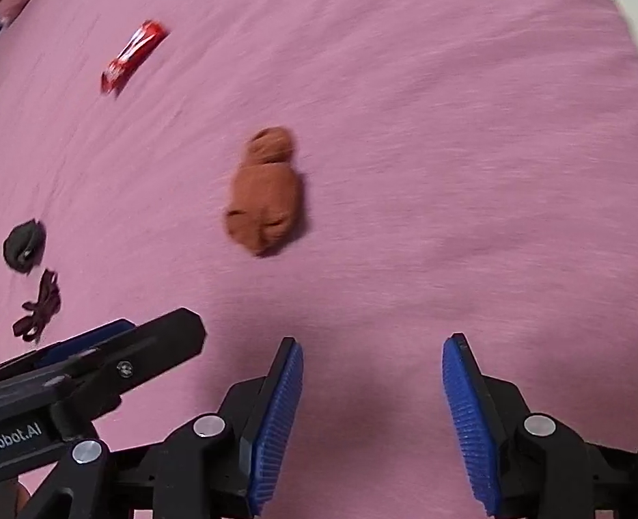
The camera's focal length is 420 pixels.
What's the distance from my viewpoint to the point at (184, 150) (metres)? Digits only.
0.358
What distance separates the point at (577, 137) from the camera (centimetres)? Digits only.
20.6
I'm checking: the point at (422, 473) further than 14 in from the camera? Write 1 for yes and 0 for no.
0
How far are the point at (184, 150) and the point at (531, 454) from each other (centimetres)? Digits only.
35.8
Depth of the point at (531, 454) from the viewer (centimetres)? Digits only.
7.0
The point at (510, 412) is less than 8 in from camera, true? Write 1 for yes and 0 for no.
1
